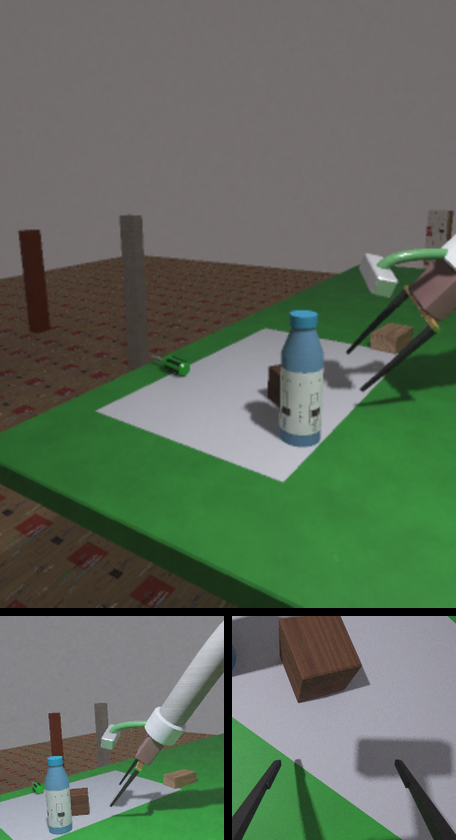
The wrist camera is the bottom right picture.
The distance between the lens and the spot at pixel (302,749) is 16.5cm.
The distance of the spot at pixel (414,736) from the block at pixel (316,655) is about 13.2cm.
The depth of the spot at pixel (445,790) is 20.0cm.
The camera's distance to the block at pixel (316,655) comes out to 13.5cm.
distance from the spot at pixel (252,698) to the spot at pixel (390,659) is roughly 15.4cm
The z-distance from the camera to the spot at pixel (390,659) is 21.8cm.
